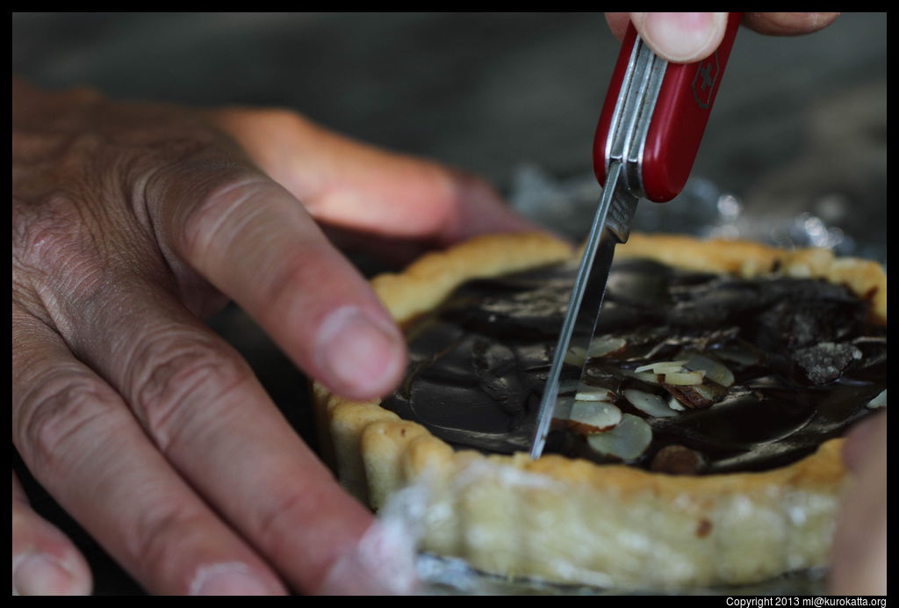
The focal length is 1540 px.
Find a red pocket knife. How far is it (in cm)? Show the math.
Pixel: (631, 175)
Edge pixels: (530, 455), (732, 12)
Span in pixels = √((732 − 530)² + (455 − 12)²) = 487 px
Actual span ≈ 9.3 cm
Depth = focal length × actual span ÷ span in pixels = 1540 × 9.3 ÷ 487 = 29.4 cm
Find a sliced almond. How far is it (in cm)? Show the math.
Pixel: (623, 438)
Edge pixels: (591, 447), (651, 430)
Span in pixels = √((651 − 591)² + (447 − 430)²) = 62 px
Actual span ≈ 1.2 cm
Depth = focal length × actual span ÷ span in pixels = 1540 × 1.2 ÷ 62 = 29.8 cm
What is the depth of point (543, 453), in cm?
29.6
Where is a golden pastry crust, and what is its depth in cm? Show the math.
Pixel: (593, 495)
Edge pixels: (323, 431), (845, 477)
Span in pixels = √((845 − 323)² + (477 − 431)²) = 524 px
Actual span ≈ 9.8 cm
Depth = focal length × actual span ÷ span in pixels = 1540 × 9.8 ÷ 524 = 28.8 cm
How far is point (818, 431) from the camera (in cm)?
30.2
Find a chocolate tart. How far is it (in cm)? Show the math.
Pixel: (682, 463)
Edge pixels: (323, 431), (885, 387)
Span in pixels = √((885 − 323)² + (431 − 387)²) = 564 px
Actual span ≈ 11.2 cm
Depth = focal length × actual span ÷ span in pixels = 1540 × 11.2 ÷ 564 = 30.6 cm
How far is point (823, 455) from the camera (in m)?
0.289
